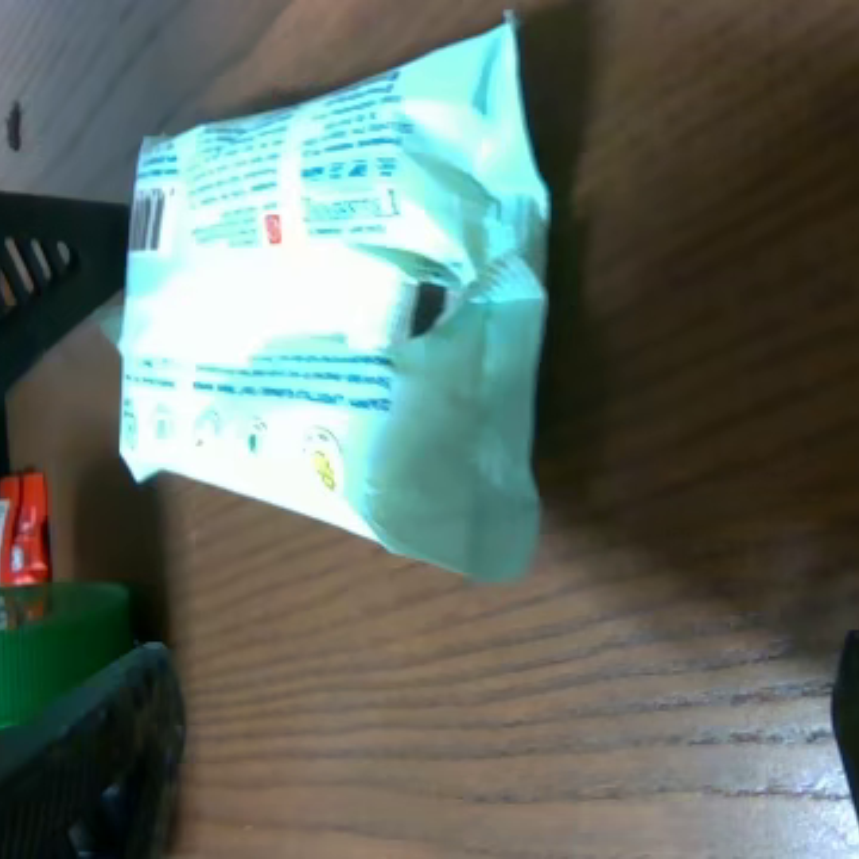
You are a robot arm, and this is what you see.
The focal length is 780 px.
### Which sideways move, left or right, gets the gripper away from the packet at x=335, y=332?
A. right
B. left
A

### Would the fingertips overshoot the level of the packet were the gripper moved 80 millimeters forward along its axis?
A. No
B. Yes
B

